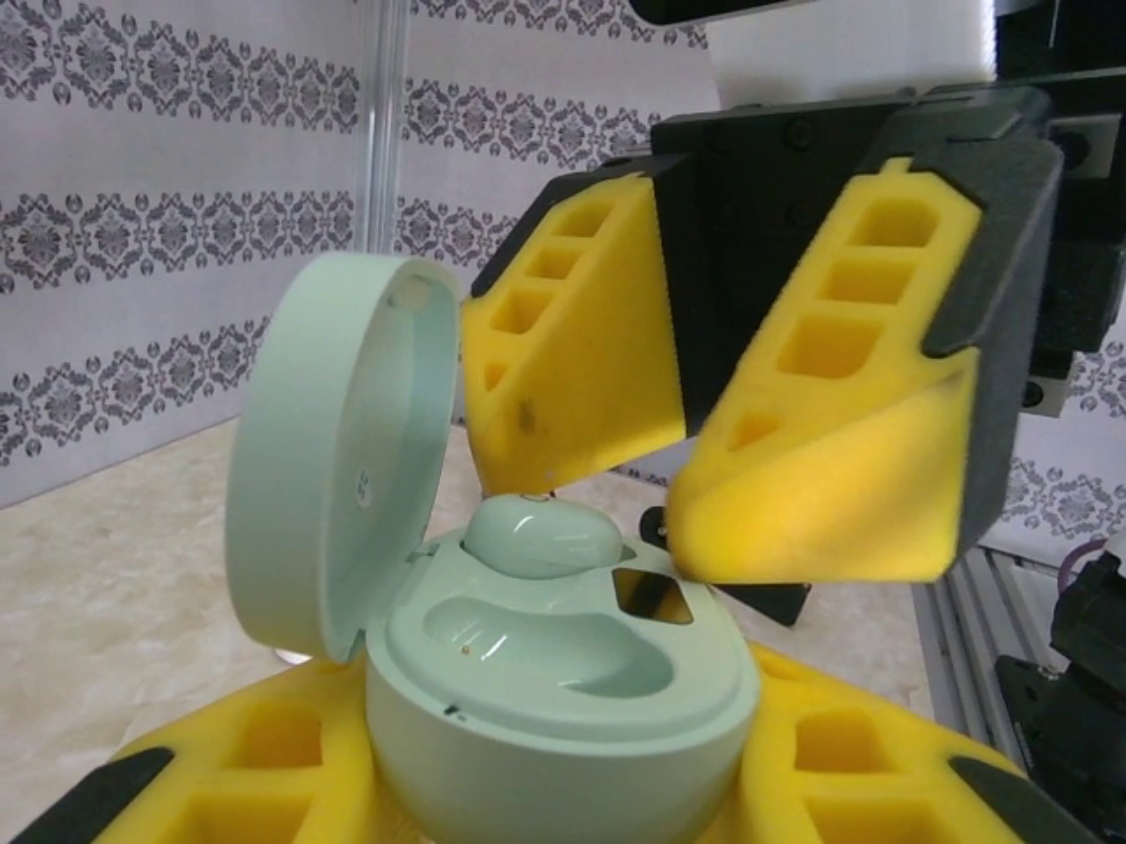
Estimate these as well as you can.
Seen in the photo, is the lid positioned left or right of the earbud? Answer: Left
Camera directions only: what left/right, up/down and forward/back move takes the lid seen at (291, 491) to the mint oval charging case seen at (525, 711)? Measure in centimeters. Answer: 1.9 centimetres to the right, 1.8 centimetres down, 0.1 centimetres back
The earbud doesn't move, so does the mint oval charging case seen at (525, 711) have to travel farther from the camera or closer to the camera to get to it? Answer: Farther
